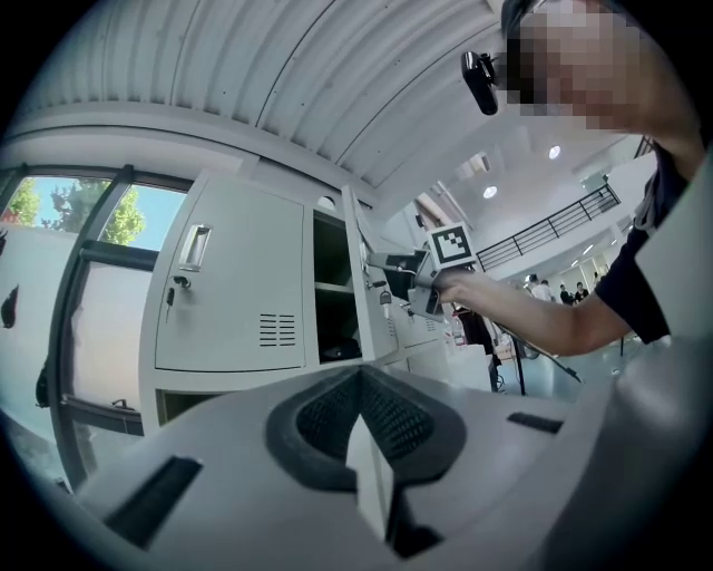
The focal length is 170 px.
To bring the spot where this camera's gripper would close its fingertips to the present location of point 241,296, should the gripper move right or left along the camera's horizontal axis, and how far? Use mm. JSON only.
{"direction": "left", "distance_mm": 220}

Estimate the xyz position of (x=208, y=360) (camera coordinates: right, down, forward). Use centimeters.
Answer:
(-23.4, 12.0, 20.1)

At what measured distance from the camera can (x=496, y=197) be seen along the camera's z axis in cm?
430.1

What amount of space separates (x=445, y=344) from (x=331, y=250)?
65.4cm

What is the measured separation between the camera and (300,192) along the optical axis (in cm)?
109.9

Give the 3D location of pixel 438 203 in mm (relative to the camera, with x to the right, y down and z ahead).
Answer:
(2362, -2384, 4354)

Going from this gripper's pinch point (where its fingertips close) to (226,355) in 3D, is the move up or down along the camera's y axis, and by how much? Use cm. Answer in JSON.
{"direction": "down", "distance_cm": 6.1}

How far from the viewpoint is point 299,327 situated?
1.056 ft

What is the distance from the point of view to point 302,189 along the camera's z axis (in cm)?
112.5

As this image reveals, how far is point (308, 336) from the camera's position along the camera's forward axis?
32.7cm

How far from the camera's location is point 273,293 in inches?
12.33

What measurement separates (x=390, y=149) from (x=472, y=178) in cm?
448.1

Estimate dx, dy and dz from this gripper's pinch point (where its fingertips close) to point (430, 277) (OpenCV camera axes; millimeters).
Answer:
(105, -66, 137)

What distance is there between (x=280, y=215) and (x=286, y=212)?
0.024 meters

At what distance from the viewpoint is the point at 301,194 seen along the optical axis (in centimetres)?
109.7

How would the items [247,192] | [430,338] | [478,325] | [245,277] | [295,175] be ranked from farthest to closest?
1. [478,325]
2. [295,175]
3. [430,338]
4. [247,192]
5. [245,277]

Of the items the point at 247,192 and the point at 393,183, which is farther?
the point at 393,183

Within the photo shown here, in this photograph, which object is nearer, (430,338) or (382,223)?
(430,338)

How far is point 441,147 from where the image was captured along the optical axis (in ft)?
3.389

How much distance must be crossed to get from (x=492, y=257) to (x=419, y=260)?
6394 mm

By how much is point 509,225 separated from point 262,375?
6.689 meters

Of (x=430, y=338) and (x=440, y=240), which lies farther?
(x=430, y=338)

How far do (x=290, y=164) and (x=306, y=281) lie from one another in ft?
3.932

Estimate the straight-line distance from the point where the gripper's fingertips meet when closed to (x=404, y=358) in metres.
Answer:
0.433

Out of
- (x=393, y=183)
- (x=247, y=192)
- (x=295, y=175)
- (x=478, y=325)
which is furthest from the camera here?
(x=478, y=325)

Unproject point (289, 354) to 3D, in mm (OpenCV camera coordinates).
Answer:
(-128, 130, 290)

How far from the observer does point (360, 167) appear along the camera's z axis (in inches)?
53.81
